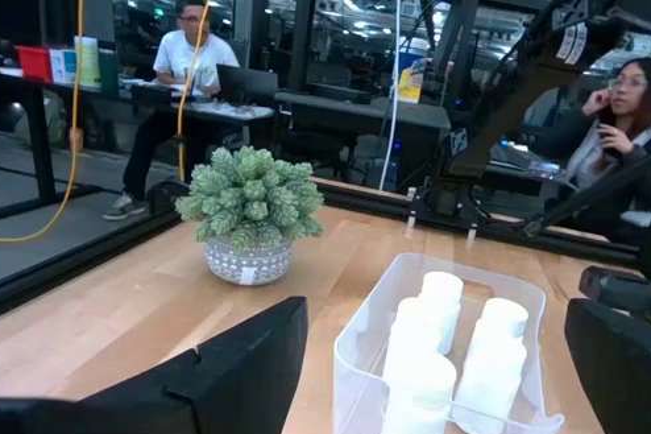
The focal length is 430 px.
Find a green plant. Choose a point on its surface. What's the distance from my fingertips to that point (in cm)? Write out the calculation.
Where the fingertips would meet: at (424, 315), depth ≈ 11.0 cm
Green plant: at (253, 199), depth ≈ 41.3 cm
Ahead = object depth - fingertip depth = 41.3 - 11.0 = 30.3 cm
Right of the fingertips ≈ -13.7 cm
Down from the fingertips ≈ -5.9 cm
Total distance = √(ahead² + right² + down²) = √(30.3² + (-13.7)² + (-5.9)²) = 33.8 cm
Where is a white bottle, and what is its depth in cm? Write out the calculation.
Location: (423, 388)
Opposite edges: (386, 405), (445, 418)
Span in the image = √((445 - 386)² + (418 - 405)²) = 60 px
Real span ≈ 3.5 cm
Depth = focal length · real span / span in the image = 430 · 3.5 / 60 = 25.1 cm
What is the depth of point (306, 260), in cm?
55.3
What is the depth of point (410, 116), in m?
1.14
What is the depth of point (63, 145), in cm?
351.9
